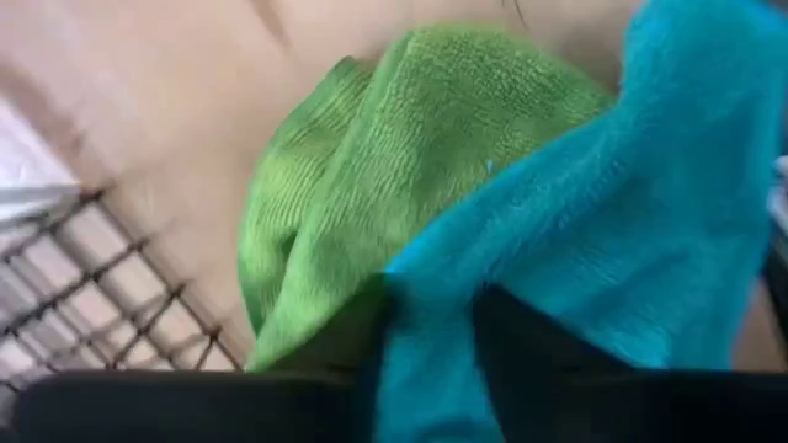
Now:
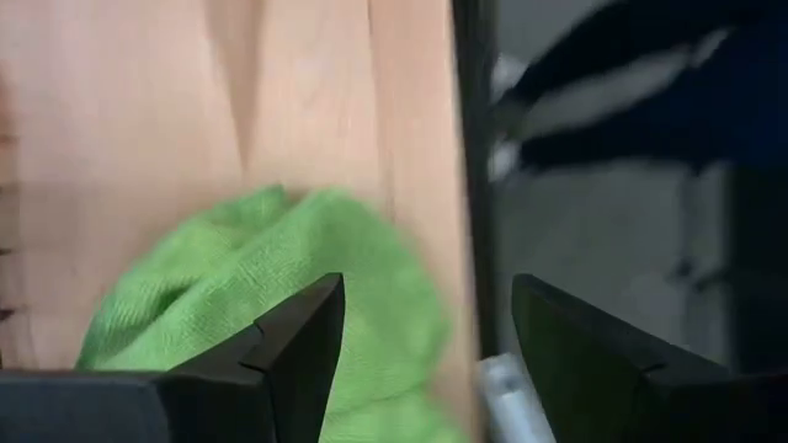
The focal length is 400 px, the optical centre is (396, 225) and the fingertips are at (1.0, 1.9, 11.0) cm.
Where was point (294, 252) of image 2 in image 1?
[391, 156]
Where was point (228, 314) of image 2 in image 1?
[347, 252]
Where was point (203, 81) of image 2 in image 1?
out of view
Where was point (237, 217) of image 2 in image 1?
[310, 125]
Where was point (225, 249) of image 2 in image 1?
[310, 178]
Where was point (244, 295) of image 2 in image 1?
[354, 230]
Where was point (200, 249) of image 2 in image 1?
[283, 189]
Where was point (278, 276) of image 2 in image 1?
[384, 195]
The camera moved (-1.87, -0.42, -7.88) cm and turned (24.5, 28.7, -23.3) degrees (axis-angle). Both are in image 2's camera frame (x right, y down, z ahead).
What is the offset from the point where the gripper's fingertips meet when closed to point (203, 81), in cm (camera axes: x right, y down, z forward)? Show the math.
Match in image 1: out of view, so can't triangulate
Depth ≈ 19.5 cm
Right of the camera = (x − centre x) × depth / focal length = (203 − 396) × 19.5 / 400 = -9.4 cm
Down from the camera = (y − centre y) × depth / focal length = (81 − 225) × 19.5 / 400 = -7.0 cm
Offset = (right, down, depth) − fingertips = (-9.4, -7.0, 19.5) − (1.0, 1.9, 11.0) = (-10.4, -8.9, 8.5) cm
Between the fingers? no
